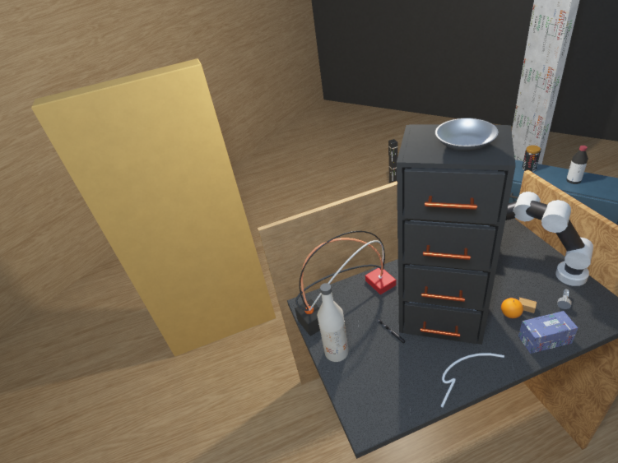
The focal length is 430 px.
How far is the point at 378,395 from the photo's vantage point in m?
1.24

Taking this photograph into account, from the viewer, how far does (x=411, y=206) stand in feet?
3.46

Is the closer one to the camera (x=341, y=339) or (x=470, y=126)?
(x=470, y=126)

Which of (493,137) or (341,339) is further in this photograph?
(341,339)

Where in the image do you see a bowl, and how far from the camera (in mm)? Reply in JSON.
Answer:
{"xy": [466, 134], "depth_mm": 1043}

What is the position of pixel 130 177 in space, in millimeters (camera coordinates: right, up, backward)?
(-765, 233, -1852)

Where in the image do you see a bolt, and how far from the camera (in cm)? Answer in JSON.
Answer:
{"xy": [564, 300], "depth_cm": 135.9}

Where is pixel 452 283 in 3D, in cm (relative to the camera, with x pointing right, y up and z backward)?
(39.3, -14.2, -117.8)

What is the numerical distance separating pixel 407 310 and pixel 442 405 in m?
0.28

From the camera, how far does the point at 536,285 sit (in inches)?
57.73

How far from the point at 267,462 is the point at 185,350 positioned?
85.1 centimetres

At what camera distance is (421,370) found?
4.214 feet

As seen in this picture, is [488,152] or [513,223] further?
[513,223]

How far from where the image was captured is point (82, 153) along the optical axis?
1.73 meters

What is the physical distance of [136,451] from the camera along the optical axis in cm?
214.7

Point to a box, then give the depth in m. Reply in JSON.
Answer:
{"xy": [547, 331], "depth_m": 1.239}

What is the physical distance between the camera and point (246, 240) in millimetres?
2255

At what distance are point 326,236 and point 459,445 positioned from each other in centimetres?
114.7

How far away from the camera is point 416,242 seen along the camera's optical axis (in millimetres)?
1120

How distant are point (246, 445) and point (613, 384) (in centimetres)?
158.4
